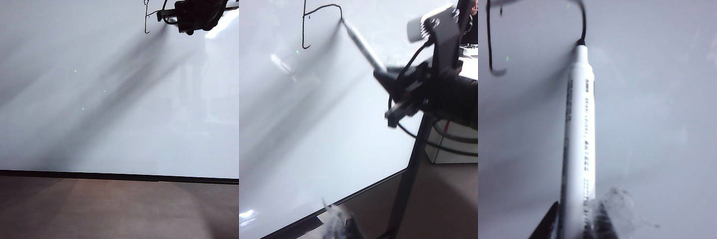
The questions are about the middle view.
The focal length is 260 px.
aim check on the marker pen @ 362,44, tolerance 0.8 cm
No

Is the whiteboard @ 268,142 rightward of where the gripper currently is?
No

how far do the fingers have to go forward to get to the marker pen @ 362,44
38.5 cm

The whiteboard @ 268,142 — how far ahead of the fingertips along the approach axis?
29.2 cm

